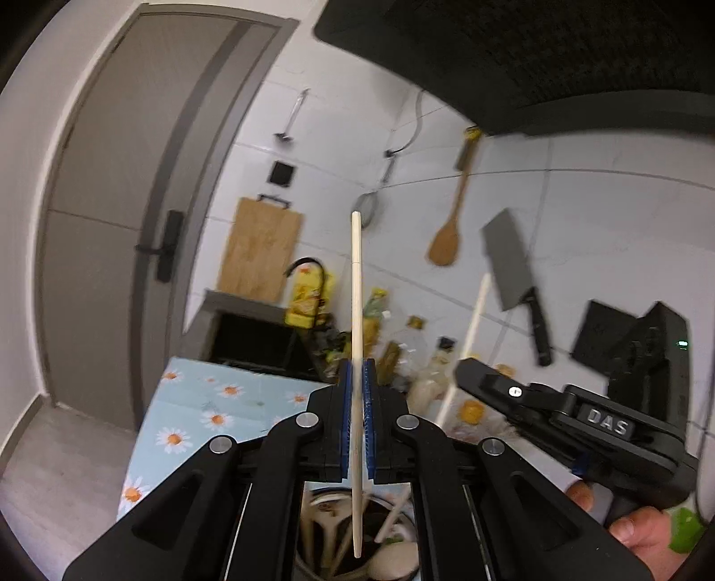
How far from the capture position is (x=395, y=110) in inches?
40.17

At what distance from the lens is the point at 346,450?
72mm

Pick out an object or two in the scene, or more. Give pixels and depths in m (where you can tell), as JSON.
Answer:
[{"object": "grey door", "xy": [111, 223]}, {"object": "white tiled wall", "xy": [581, 214], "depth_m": 0.317}, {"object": "wooden cutting board", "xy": [262, 250], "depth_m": 0.987}, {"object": "wooden spatula", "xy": [447, 241], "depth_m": 0.602}, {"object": "cleaver", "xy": [510, 264], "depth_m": 0.430}, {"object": "dark range hood", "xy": [536, 58]}]

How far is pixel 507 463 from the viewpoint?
0.056 m

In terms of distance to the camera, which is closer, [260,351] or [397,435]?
[397,435]

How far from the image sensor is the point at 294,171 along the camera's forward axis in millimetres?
963

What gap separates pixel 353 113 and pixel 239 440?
1179mm

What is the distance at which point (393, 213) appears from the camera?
0.884m

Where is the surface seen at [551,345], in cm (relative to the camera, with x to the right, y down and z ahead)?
(28.6, 6.8, 33.5)

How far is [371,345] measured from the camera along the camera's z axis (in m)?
0.646

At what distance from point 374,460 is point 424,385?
0.446m

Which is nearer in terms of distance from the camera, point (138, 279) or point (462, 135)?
point (462, 135)

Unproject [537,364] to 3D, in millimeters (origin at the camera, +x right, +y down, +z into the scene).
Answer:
(274, 101, 351)

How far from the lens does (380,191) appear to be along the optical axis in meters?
1.026

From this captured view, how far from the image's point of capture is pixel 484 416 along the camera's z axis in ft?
1.167

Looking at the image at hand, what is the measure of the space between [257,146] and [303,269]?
0.524 meters

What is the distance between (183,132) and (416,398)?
3.869 ft
